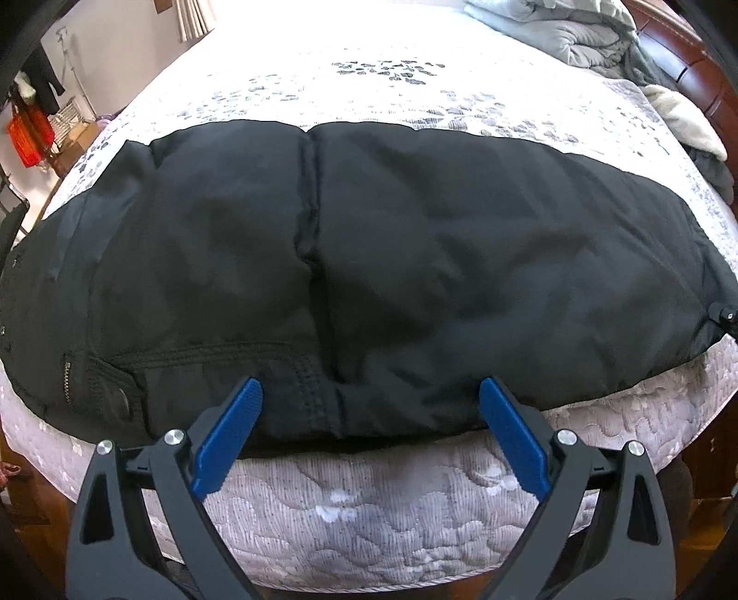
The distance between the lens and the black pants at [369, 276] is 12.1 cm.
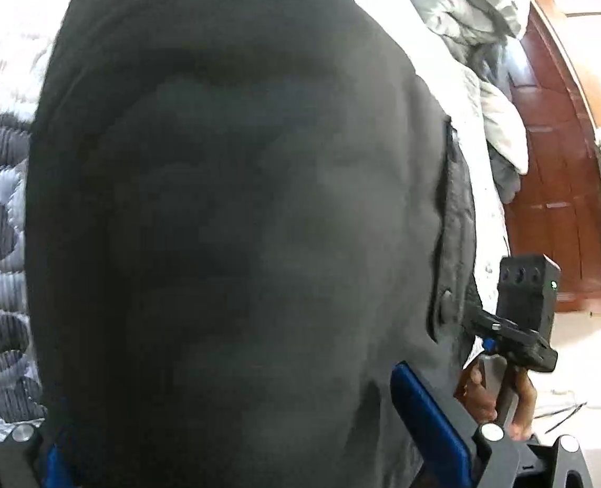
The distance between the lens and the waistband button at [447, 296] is 15.4 cm.
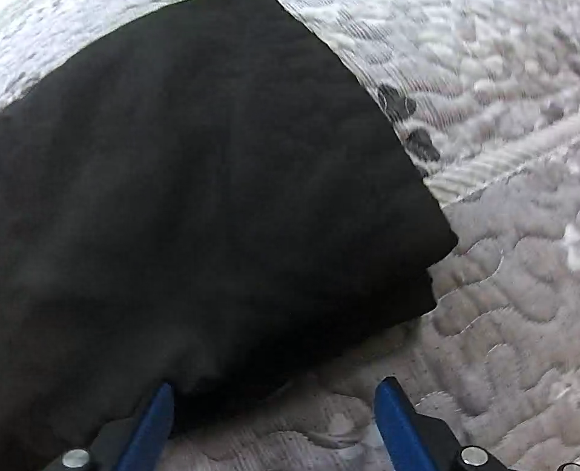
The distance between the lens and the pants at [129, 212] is 13.1 cm.
